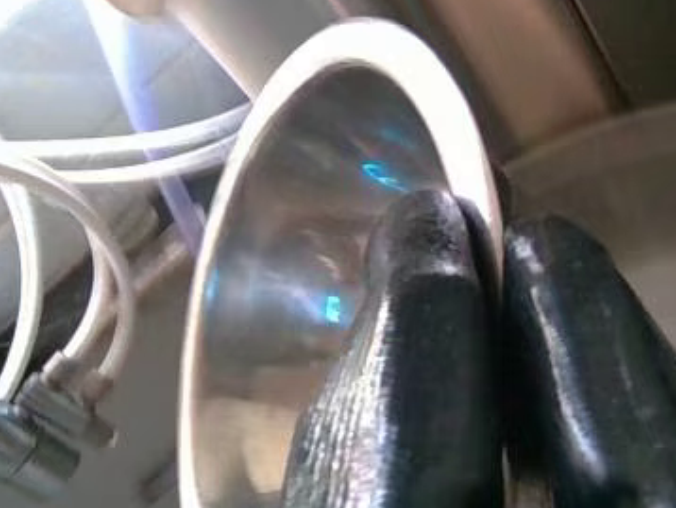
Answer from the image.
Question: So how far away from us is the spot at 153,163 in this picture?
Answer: From the lens, the spot at 153,163 is about 37.7 centimeters away.

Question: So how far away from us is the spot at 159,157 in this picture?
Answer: From the lens, the spot at 159,157 is about 38.3 centimeters away.

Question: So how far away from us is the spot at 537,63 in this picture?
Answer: From the lens, the spot at 537,63 is about 21.1 centimeters away.

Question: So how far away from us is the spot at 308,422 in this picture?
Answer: From the lens, the spot at 308,422 is about 6.5 centimeters away.

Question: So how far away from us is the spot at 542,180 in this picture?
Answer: From the lens, the spot at 542,180 is about 22.0 centimeters away.

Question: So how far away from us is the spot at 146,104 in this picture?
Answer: From the lens, the spot at 146,104 is about 40.6 centimeters away.

